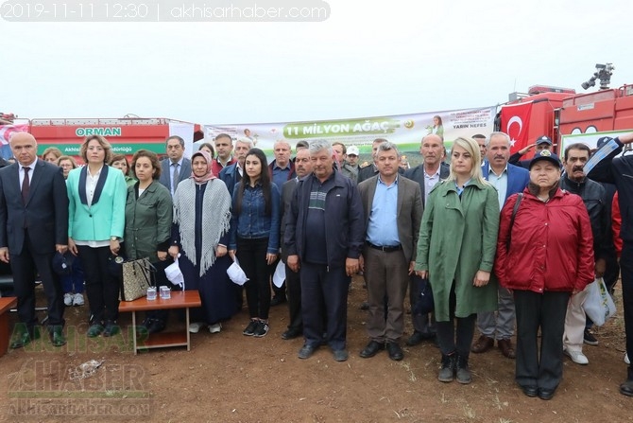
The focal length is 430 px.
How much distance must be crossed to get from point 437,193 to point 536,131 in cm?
600

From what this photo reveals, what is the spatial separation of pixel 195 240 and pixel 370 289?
73.1 inches

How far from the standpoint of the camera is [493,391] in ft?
11.1

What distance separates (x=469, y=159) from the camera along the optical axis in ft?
10.8

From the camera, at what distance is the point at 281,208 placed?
14.9 ft

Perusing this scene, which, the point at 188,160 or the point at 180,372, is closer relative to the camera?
the point at 180,372

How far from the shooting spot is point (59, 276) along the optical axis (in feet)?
14.8

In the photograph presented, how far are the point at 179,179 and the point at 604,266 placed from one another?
15.7 feet

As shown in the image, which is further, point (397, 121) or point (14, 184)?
point (397, 121)

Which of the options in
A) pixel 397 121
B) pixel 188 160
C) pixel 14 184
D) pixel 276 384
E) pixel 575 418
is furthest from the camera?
pixel 397 121

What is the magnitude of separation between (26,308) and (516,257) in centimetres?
470

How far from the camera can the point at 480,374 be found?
3674 mm

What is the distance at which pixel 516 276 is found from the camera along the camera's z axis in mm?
3180

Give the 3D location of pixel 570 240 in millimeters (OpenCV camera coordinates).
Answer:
(1802, 208, 3072)

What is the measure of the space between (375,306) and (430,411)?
107cm

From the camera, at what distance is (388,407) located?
320cm

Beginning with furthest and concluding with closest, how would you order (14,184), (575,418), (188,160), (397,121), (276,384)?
(397,121), (188,160), (14,184), (276,384), (575,418)

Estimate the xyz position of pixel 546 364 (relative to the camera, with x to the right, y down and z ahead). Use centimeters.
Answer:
(175, 117, 330)

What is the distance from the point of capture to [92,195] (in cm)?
436

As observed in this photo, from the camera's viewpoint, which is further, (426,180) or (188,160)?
(188,160)

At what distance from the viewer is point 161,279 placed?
15.1 ft

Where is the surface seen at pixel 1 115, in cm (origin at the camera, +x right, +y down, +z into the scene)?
(-805, -244, 1105)

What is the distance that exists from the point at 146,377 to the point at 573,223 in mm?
3613
